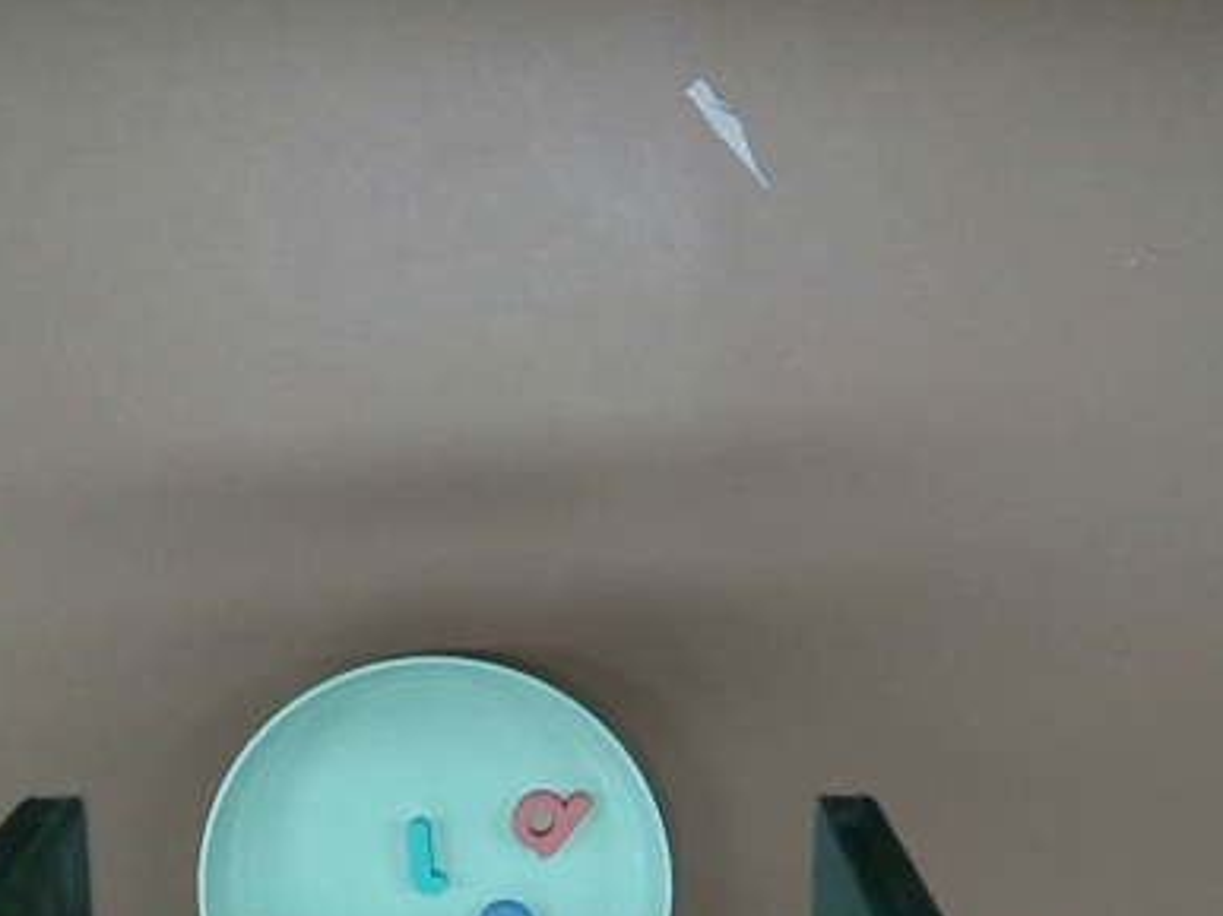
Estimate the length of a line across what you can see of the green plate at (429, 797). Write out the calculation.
Real size ≈ 19.6 cm
Edge pixels: (201, 881), (670, 881)
Apparent size = 670 − 201 = 469 px
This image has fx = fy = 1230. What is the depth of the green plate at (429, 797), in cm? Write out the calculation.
Depth = focal length × real size / apparent size = 1230 × 19.6 / 469 = 51.4 cm
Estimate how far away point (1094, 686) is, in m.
0.536
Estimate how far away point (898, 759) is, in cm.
53.7
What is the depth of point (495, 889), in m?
0.528
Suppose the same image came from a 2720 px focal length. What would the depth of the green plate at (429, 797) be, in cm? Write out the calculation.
Depth = focal length × real size / apparent size = 2720 × 19.6 / 469 = 113.7 cm
